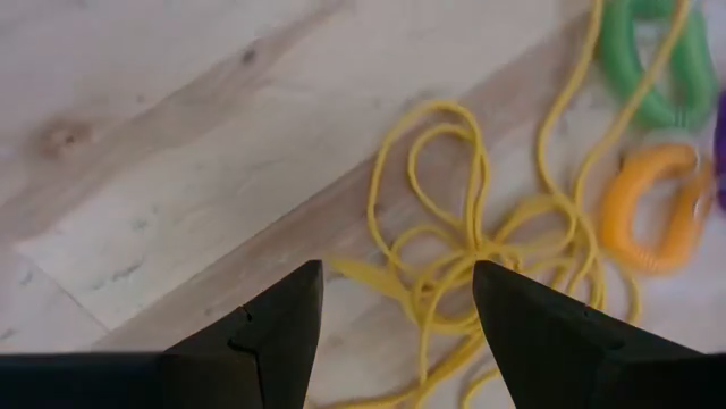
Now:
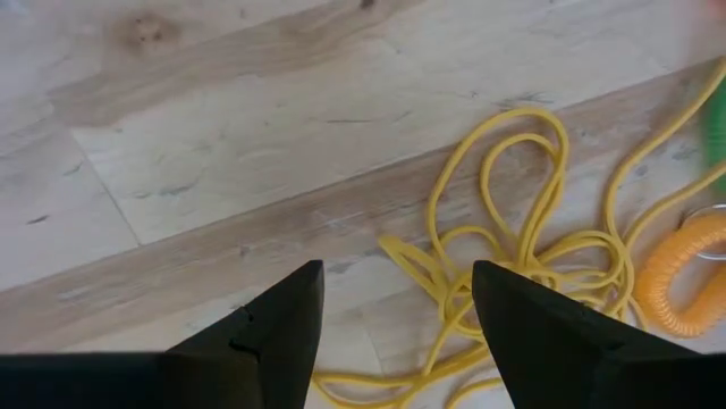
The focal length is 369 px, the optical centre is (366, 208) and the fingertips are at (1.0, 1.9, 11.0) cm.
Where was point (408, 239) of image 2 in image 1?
[361, 256]
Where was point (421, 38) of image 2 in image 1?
[309, 70]
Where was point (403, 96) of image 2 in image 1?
[310, 124]
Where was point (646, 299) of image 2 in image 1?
[615, 245]
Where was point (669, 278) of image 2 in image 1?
[629, 221]
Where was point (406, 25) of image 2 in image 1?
[293, 64]
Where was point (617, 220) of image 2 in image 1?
[557, 180]
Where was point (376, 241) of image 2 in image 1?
[331, 266]
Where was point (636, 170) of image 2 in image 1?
[558, 129]
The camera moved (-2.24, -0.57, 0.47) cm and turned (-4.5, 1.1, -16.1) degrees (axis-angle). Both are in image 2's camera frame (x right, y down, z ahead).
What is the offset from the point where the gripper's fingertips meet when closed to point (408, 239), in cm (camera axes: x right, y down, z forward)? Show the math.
In image 1: (361, 256)
Lens distortion: small
Without the rotation = (361, 256) rotated by (4.5, -1.1, 16.1) degrees = (345, 223)
Shift in x = 345 - 408 = -63 px
Pixels from centre = 345 - 366 = -21 px
Depth = (focal length · move right - pixels from centre · move ahead) / shift = (369 · (-2.24) - (-21) · 0.47) / (-63) = (-826.56 - (-9.87)) / (-63) = -816.69 / (-63) = 13.0 cm
Right of the camera = (x - centre x) · depth / focal length = (408 - 366) · 13.0 / 369 = 1.5 cm
Down from the camera = (y - centre y) · depth / focal length = (239 - 208) · 13.0 / 369 = 1.1 cm
Offset = (right, down, depth) - fingertips = (1.5, 1.1, 13.0) - (1.0, 1.9, 11.0) = (0.5, -0.8, 2.0) cm
Between the fingers? no
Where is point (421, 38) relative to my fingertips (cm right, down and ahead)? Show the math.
In image 1: (309, 70)
Lens distortion: small
Without the rotation = (309, 70) rotated by (4.5, -1.1, 16.1) degrees = (346, 24)
Shift in x = 346 - 421 = -75 px
Pixels from centre = 346 - 366 = -20 px
Depth = (focal length · move right - pixels from centre · move ahead) / shift = (369 · (-2.24) - (-20) · 0.47) / (-75) = (-826.56 - (-9.4)) / (-75) = -817.16 / (-75) = 10.9 cm
Right of the camera = (x - centre x) · depth / focal length = (421 - 366) · 10.9 / 369 = 1.6 cm
Down from the camera = (y - centre y) · depth / focal length = (38 - 208) · 10.9 / 369 = -5.0 cm
Offset = (right, down, depth) - fingertips = (1.6, -5.0, 10.9) - (1.0, 1.9, 11.0) = (0.6, -6.9, -0.1) cm
Between the fingers? no
